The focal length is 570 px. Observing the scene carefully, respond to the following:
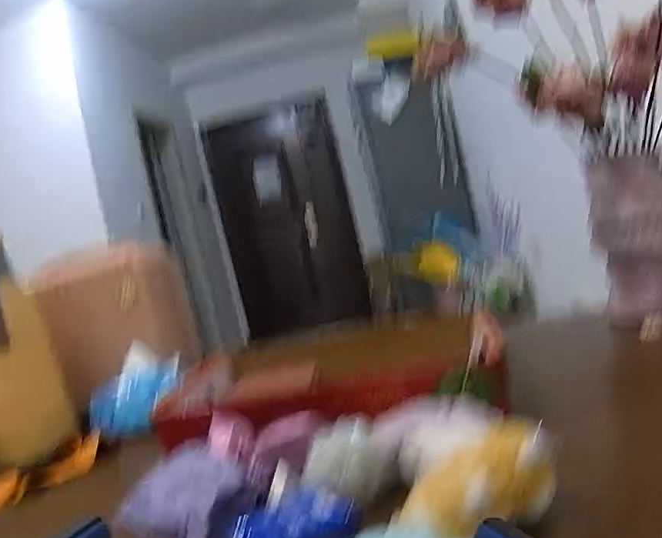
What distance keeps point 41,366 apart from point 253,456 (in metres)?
0.421

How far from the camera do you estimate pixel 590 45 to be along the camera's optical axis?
1.163 meters

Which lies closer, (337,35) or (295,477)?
(295,477)

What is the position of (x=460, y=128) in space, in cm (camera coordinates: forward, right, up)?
(316.9, 73.6, 82.1)

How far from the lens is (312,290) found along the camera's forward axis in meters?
5.159

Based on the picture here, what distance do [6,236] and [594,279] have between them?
303.8 cm

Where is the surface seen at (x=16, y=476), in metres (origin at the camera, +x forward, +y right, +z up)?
(0.588, -0.385, -0.239)

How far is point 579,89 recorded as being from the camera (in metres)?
0.589

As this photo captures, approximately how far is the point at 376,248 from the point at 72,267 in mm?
4365

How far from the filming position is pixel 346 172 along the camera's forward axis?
16.617 feet

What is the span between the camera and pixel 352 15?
4568mm

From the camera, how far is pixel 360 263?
16.799 feet

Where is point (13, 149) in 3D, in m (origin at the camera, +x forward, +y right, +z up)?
(2.962, -1.825, 0.786)

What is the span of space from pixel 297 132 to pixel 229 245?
1199 mm

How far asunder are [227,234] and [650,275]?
467.6 cm

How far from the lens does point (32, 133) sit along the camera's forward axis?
294.8cm

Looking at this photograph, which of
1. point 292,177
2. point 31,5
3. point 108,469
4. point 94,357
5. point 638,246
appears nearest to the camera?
point 108,469

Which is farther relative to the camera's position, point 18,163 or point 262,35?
point 262,35

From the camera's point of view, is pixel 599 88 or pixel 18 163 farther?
pixel 18 163

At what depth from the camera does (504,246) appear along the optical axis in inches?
104.03

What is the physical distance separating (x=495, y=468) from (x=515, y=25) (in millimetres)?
1698

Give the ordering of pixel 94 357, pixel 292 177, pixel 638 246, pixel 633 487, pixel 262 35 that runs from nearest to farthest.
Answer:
pixel 633 487 < pixel 638 246 < pixel 94 357 < pixel 262 35 < pixel 292 177

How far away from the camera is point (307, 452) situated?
42.2 centimetres
